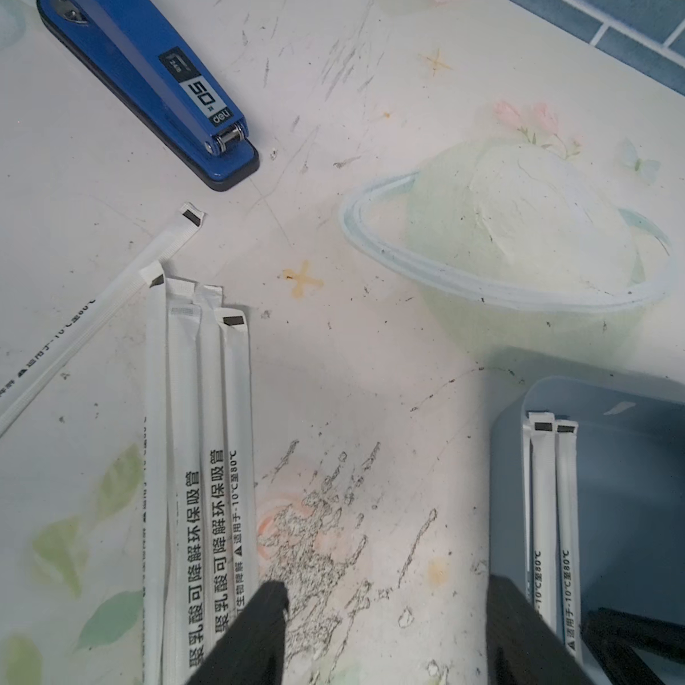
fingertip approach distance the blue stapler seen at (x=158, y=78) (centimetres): 17.4
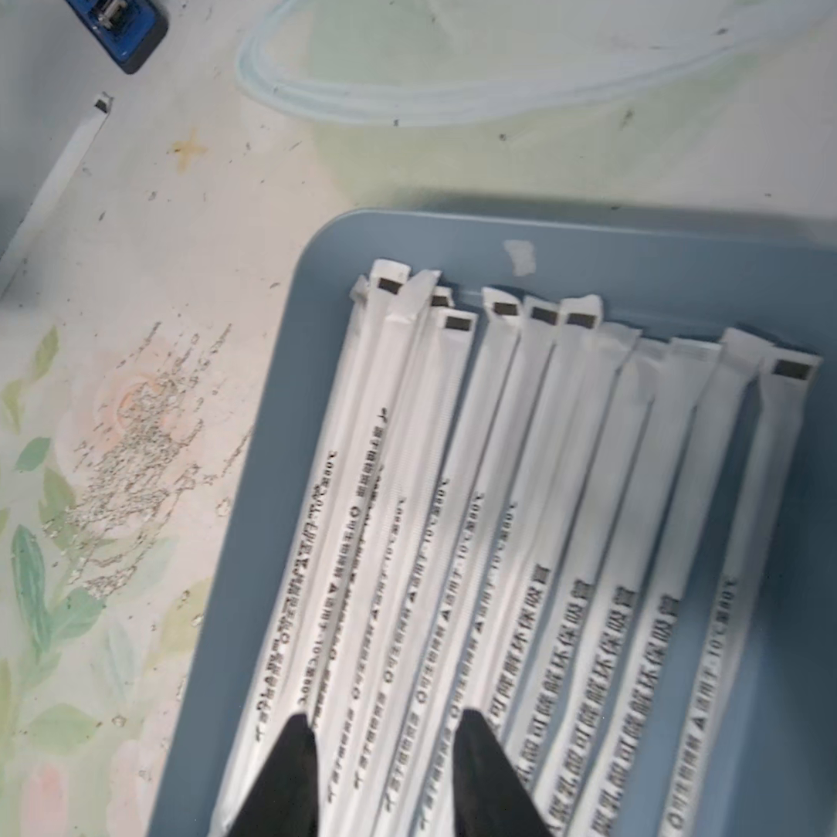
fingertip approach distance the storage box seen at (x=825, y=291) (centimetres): 9.9
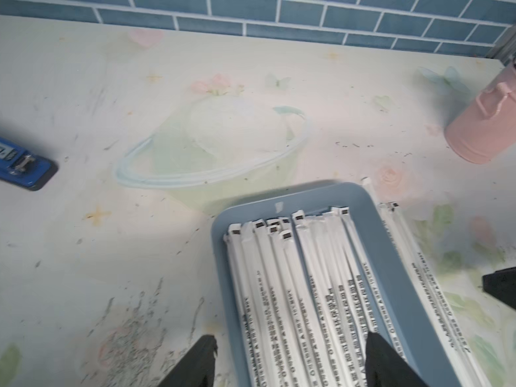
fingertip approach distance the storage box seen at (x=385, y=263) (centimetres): 13.7
